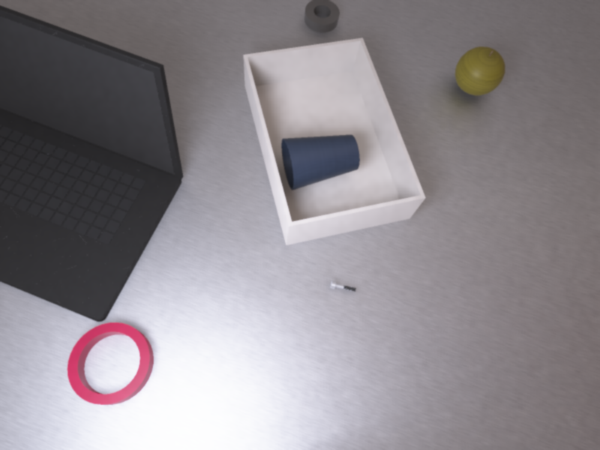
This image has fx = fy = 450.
Is the surface at x=412, y=133 farther from the camera than the cup at x=318, y=158? Reply YES or NO.
=> YES
How far is the cup at x=318, y=158 from the surface at x=32, y=103 (millimetres)? Roughly is fine.
=> 426
Can you tell how far the laptop at x=79, y=163 is from the camera (millimetres)? Roughly is fine.
=> 688
Would you say the surface at x=336, y=133 lies more than 1000 millimeters from where the camera is? Reply YES or NO.
=> NO
I need the actual distance from the surface at x=40, y=337 to the surface at x=62, y=280, not the on-screen one. (in millimetres) Roughly is fine.
=> 78
From where this photo was taken, how far away is the surface at x=40, y=337 (millimetres)? Roughly is fine.
=> 600
For the log: distance between the laptop at x=79, y=163 and the surface at x=412, y=133 (millimetres)? Roughly is fine.
=> 539
